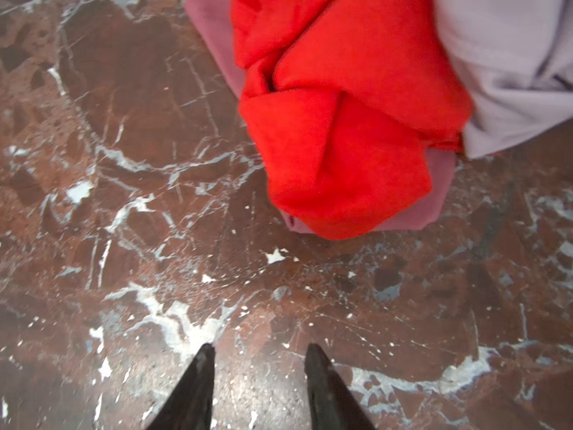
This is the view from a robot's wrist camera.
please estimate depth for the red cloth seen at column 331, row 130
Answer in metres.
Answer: The depth is 0.109 m.
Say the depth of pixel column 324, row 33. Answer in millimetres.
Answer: The depth is 103 mm.
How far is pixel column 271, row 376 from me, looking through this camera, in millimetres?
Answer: Roughly 160 mm.
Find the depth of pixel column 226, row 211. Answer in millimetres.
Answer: Somewhere near 169 mm.
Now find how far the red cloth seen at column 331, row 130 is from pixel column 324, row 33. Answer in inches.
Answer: Estimated: 1.4 in.
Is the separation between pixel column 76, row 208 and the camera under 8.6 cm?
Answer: no
